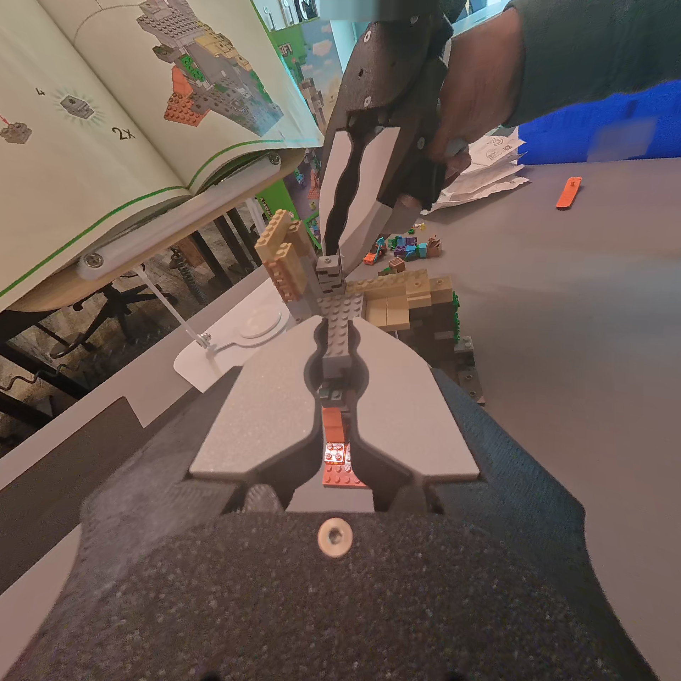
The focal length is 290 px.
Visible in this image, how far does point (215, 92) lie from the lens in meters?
0.246

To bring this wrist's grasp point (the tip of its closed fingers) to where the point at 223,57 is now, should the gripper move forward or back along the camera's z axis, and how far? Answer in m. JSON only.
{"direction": "forward", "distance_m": 0.119}

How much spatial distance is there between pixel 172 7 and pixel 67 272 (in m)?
0.238

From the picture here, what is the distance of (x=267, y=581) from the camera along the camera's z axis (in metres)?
0.044

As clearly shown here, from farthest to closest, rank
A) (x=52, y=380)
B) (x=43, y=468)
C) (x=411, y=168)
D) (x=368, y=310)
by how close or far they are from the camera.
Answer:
1. (x=52, y=380)
2. (x=43, y=468)
3. (x=368, y=310)
4. (x=411, y=168)

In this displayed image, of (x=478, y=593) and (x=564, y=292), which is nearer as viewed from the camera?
(x=478, y=593)

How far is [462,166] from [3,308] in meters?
0.345

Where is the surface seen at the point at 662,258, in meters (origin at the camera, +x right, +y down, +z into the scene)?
(0.317, -0.081, 0.281)

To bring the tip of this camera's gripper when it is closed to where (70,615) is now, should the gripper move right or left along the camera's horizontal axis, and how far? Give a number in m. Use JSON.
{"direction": "left", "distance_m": 0.039}

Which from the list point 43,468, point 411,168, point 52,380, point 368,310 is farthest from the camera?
point 52,380

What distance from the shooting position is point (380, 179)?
0.577 ft

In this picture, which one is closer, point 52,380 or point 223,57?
point 223,57

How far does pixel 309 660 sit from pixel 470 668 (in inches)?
0.82

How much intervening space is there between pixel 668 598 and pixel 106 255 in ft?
1.326

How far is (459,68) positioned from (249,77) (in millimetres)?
213

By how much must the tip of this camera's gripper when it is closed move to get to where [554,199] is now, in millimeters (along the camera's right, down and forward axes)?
(304, -190, 260)

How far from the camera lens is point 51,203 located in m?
0.199

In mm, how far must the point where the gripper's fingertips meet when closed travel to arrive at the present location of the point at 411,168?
107

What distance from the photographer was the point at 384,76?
170mm

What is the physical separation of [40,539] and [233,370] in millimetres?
344

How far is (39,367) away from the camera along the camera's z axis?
1421 millimetres

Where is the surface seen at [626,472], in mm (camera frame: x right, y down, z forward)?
(178, 82, 178)

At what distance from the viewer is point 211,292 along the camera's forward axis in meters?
1.988

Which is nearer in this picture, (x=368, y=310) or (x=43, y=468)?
(x=368, y=310)

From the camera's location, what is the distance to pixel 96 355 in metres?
1.912

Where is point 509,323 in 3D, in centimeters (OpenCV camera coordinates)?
(16.6, -1.7, 28.0)

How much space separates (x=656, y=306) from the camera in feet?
0.814
